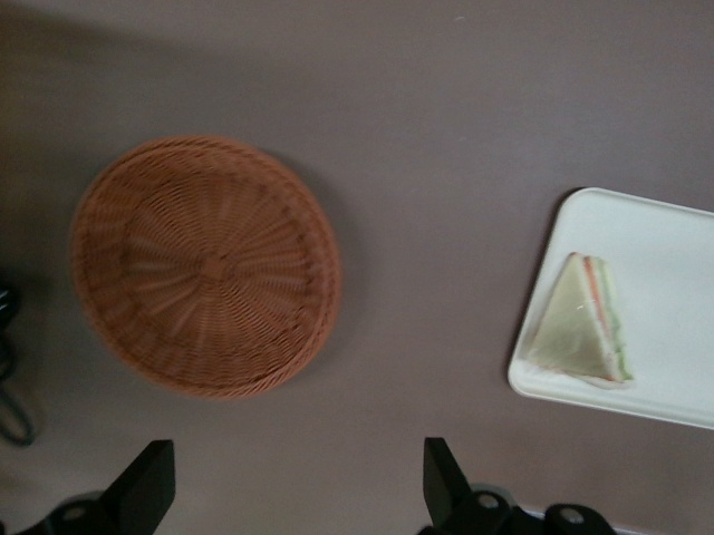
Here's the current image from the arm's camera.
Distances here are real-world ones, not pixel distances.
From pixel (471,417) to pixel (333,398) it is 183 mm.
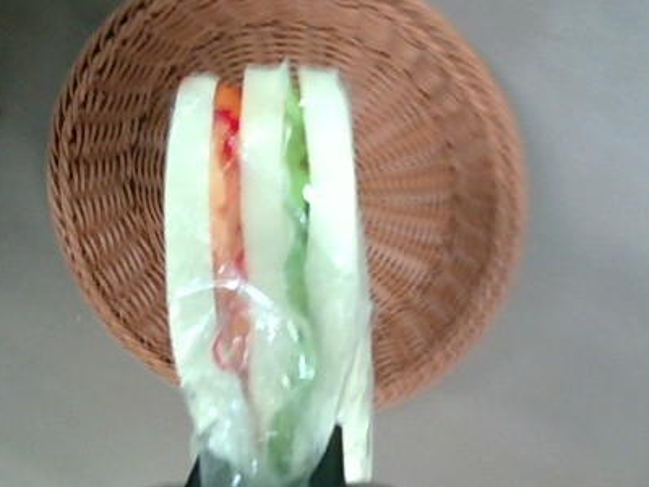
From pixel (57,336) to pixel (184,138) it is 418 mm.
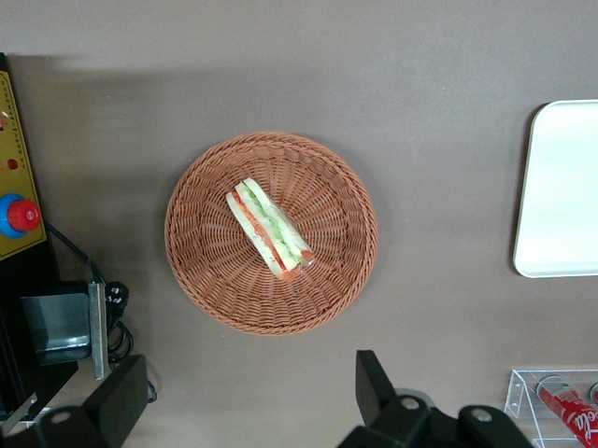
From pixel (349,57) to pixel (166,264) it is 405 mm.
